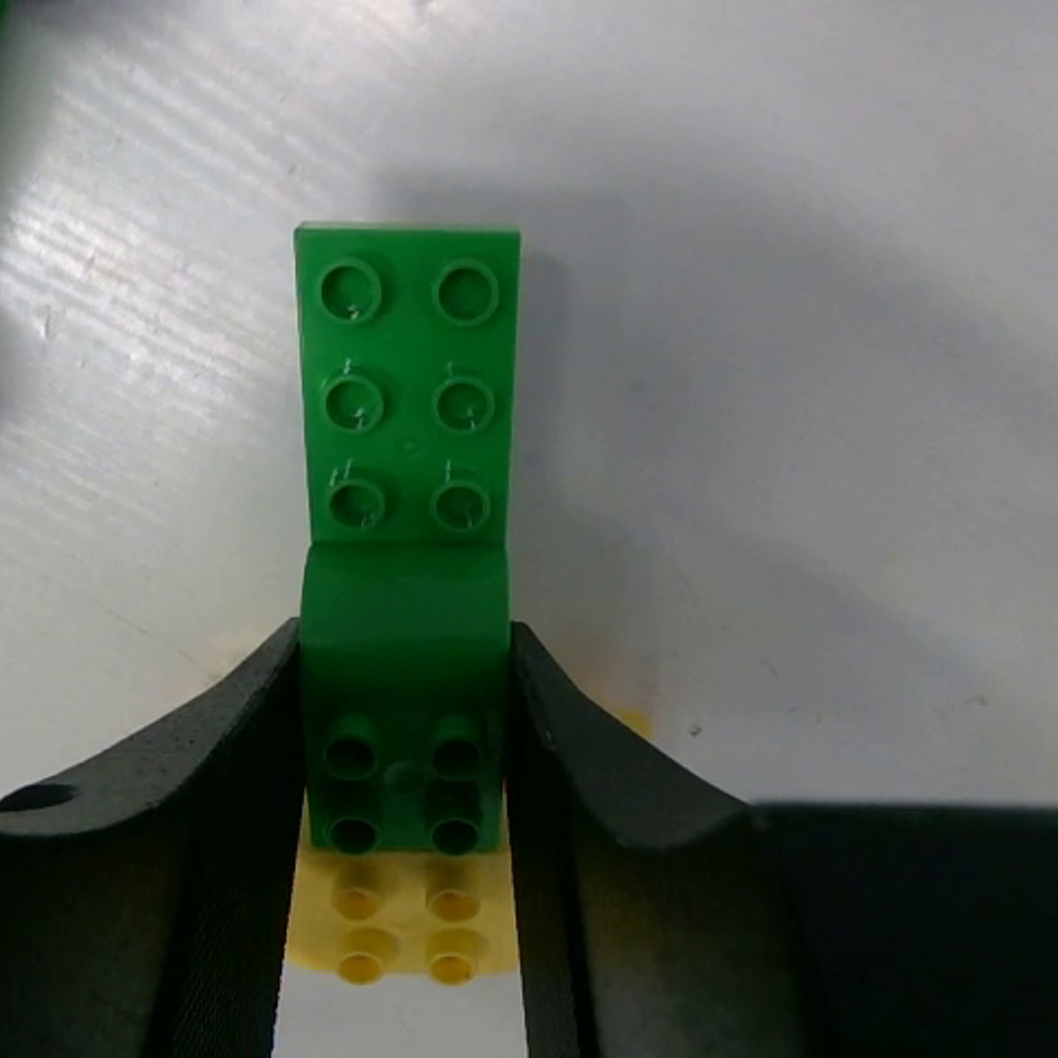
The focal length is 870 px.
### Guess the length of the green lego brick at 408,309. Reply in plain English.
Lengthwise, the green lego brick at 408,309 comes in at around 4.6 cm.

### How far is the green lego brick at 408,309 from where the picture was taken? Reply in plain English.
The green lego brick at 408,309 has a depth from the camera of 12.0 cm.

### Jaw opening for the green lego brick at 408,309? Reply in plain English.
The width of the green lego brick at 408,309 is 3.0 cm.

